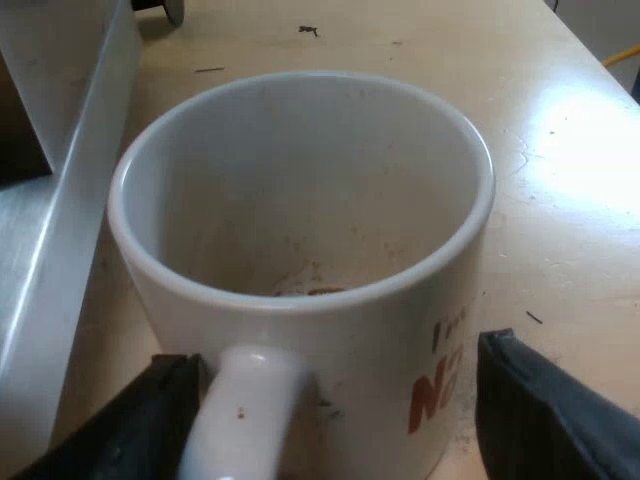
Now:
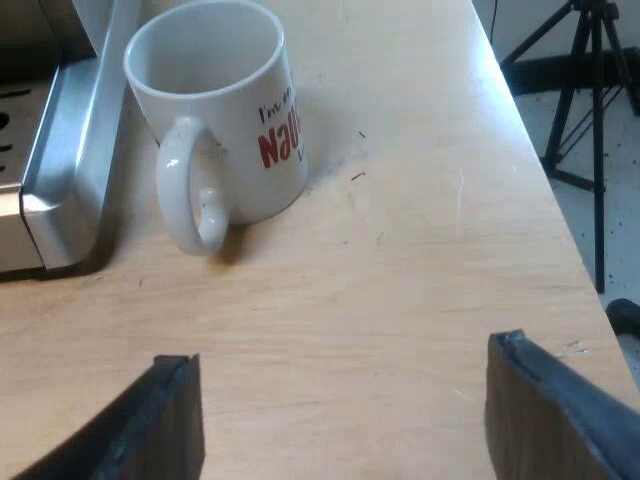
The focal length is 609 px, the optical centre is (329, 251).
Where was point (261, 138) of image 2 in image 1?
[420, 381]
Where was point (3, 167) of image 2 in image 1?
out of view
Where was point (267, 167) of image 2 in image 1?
[412, 431]
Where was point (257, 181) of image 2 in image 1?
[385, 458]
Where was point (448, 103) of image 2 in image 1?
out of view
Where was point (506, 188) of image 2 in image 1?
out of view
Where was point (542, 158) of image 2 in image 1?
hidden
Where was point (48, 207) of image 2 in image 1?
out of view
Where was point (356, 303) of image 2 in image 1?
out of view
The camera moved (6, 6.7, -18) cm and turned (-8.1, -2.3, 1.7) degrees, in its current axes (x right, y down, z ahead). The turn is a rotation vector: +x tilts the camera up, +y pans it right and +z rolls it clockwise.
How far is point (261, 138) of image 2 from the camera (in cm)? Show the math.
In image 1: (420, 381)
Lens distortion: small
Corrected for the turn = (420, 381) rotated by (8.1, 2.3, -1.7) degrees = (446, 291)
Shift in x = 446 - 261 = 185 px
Pixels from centre = 446 - 329 = 117 px
Depth = (focal length * move right - pixels from centre * move ahead) / shift = (609 * 6 - 117 * (-18)) / 185 = (3654 - (-2106)) / 185 = 5760 / 185 = 31.1 cm
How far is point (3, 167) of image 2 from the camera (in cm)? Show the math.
In image 1: out of view, so can't triangulate
Depth by eye ≈ 32.3 cm
